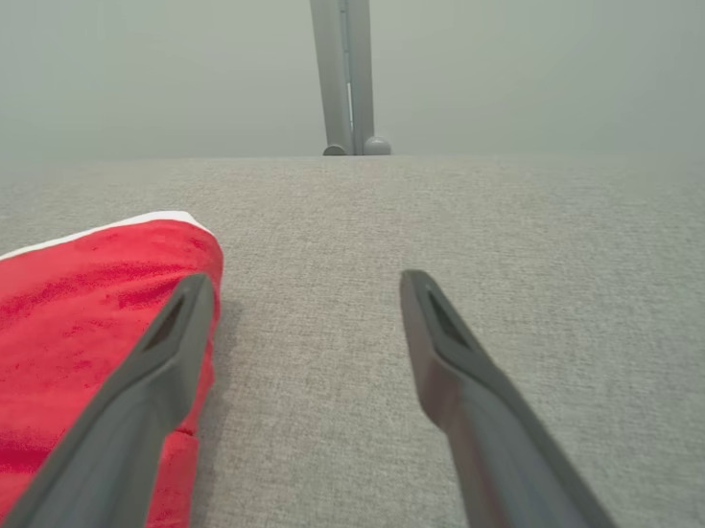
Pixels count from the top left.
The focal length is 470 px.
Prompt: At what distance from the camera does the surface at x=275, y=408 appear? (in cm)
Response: 20 centimeters

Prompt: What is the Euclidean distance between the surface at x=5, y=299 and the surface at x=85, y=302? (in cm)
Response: 3 centimeters

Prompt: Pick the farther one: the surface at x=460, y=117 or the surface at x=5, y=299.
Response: the surface at x=460, y=117

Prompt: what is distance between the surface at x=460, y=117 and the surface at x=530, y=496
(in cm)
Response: 66 centimeters

